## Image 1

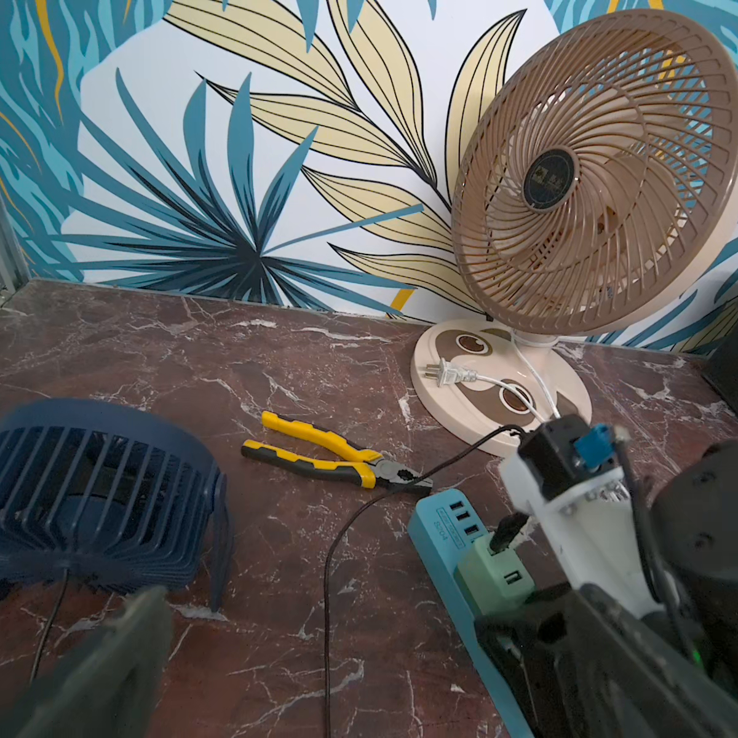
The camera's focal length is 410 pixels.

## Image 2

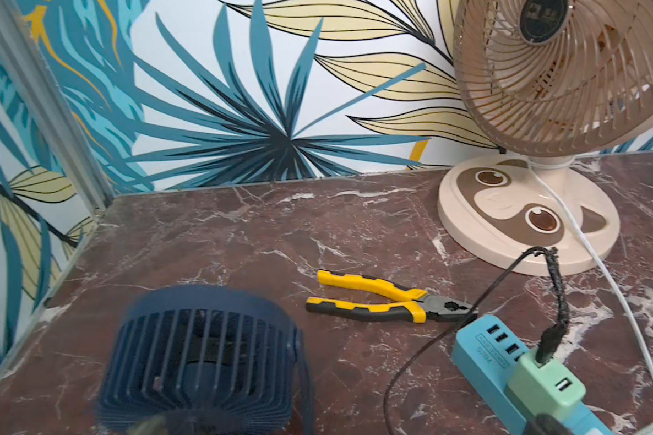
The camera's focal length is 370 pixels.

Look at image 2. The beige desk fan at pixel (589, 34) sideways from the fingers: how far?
Right by 20.5 centimeters

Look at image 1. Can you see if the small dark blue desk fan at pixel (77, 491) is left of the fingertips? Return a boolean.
True

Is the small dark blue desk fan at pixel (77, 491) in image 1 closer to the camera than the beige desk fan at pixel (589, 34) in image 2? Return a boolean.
True

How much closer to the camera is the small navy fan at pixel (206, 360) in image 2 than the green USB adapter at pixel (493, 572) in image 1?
3.5 centimeters

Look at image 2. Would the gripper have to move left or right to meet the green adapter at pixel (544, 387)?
Right

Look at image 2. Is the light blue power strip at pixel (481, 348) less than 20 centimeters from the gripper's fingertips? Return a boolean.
False

